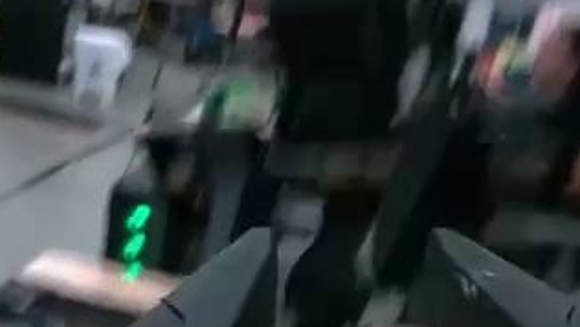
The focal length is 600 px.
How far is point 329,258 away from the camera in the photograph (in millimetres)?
621

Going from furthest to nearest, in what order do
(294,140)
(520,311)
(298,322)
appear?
1. (298,322)
2. (294,140)
3. (520,311)

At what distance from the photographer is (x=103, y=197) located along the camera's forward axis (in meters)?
3.490

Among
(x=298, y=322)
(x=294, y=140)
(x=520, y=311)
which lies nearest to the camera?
(x=520, y=311)

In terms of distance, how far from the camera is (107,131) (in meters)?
4.760

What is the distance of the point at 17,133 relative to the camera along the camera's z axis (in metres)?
4.266

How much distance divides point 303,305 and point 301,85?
1.351ft

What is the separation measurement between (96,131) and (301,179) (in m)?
4.679

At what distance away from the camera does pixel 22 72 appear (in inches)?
213.59

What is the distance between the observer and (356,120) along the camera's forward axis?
26.0 centimetres

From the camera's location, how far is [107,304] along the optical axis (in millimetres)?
747

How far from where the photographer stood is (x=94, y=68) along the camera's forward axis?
538.5cm

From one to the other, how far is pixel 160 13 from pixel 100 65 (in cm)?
74.9

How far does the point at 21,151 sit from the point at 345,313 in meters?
3.748

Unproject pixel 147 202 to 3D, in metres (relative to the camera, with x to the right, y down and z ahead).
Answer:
(-0.511, 0.142, 2.154)

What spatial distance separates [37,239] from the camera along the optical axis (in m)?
2.830

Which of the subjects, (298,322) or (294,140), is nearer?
(294,140)

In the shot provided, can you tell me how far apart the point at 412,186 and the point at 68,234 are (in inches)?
117.53

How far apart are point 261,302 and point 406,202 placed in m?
0.133

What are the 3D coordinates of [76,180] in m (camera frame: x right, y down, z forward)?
(-1.303, 0.106, 3.654)

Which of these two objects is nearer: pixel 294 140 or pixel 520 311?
pixel 520 311

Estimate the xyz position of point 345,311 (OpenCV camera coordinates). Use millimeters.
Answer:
(60, 157, 634)
